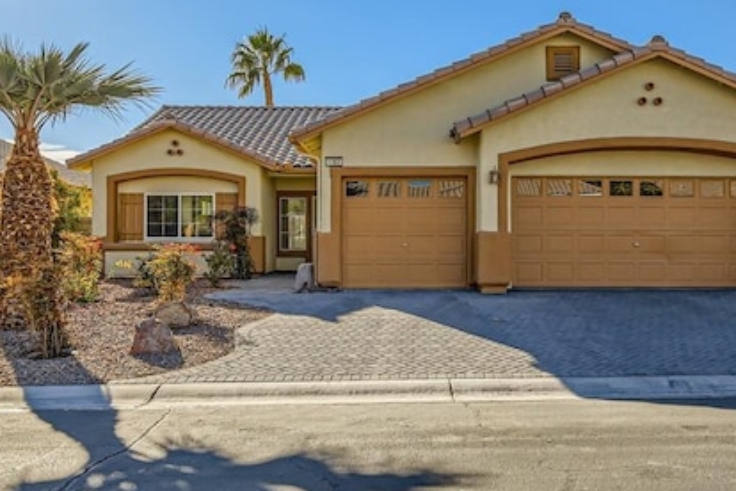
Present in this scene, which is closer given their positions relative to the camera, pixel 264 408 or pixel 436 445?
pixel 436 445

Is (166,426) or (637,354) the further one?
(637,354)

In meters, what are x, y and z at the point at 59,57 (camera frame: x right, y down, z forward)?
(-4.46, -2.74, 9.67)

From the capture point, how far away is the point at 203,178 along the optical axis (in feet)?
61.4

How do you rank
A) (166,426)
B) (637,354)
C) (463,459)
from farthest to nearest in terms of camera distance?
(637,354)
(166,426)
(463,459)

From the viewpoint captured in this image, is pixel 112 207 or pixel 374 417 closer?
pixel 374 417

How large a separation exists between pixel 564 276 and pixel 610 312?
2755 millimetres

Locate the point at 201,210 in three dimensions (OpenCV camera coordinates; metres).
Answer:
(-4.75, -1.02, 18.92)

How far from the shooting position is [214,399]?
7.24m

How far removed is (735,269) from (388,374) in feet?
32.6

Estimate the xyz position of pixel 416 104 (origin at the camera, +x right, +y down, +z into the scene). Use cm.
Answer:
(113, -323, 1445)

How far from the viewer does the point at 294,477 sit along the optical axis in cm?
486

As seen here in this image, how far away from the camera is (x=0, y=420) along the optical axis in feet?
21.6

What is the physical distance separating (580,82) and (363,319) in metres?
6.65

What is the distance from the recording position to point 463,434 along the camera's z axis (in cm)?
570

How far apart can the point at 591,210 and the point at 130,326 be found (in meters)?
9.52

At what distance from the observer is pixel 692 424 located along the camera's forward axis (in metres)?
5.79

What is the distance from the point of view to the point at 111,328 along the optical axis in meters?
10.5

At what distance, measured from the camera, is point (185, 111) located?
23943 mm

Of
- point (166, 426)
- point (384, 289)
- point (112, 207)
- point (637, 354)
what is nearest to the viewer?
point (166, 426)

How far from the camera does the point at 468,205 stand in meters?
14.2

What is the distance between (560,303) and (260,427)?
756 centimetres

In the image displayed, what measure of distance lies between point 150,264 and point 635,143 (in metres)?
10.5
